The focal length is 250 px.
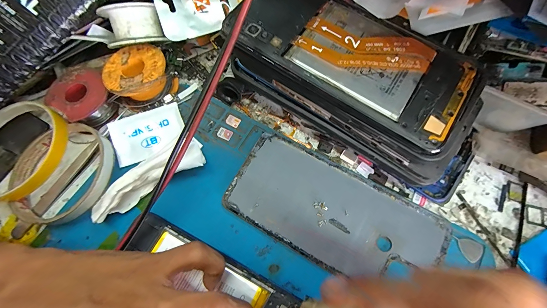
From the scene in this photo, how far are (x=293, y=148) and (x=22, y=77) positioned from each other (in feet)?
0.76

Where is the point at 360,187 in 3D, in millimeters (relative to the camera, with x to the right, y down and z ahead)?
(67, 25, 192)

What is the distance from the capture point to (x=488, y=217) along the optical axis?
185 mm

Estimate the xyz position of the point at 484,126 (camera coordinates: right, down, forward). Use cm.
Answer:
(17.7, -2.3, 21.0)

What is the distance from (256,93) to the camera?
23.0 cm

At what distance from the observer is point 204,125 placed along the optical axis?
0.22 m

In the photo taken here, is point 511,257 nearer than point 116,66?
Yes

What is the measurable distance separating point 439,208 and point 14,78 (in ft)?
1.14

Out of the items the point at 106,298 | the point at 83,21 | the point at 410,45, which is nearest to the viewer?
the point at 106,298

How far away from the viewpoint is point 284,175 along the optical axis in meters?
0.20

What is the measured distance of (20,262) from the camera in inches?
5.43

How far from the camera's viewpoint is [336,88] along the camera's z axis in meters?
0.15

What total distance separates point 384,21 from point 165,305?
21.5 cm

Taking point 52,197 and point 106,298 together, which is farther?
point 52,197

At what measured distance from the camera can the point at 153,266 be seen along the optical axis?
0.14 m

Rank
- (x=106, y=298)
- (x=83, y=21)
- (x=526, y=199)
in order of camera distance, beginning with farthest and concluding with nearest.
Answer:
(x=83, y=21), (x=526, y=199), (x=106, y=298)

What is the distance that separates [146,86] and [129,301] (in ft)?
0.52

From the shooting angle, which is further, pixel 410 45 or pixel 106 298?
pixel 410 45

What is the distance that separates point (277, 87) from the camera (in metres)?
0.18

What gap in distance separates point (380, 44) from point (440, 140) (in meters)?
0.07

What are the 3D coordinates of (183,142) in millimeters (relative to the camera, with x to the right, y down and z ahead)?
(-58, -8, 160)

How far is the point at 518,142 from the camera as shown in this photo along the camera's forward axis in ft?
0.66
